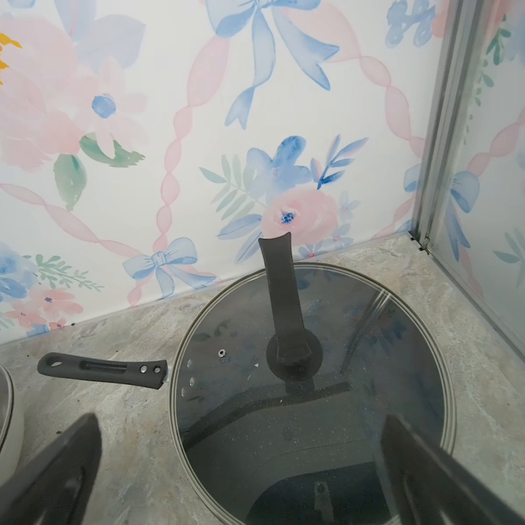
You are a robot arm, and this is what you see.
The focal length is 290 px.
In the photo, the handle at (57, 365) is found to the left of the gripper.
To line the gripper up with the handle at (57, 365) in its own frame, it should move 10.0 in to the left and 7.9 in down.
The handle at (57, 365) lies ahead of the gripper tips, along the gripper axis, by 9.0 in.
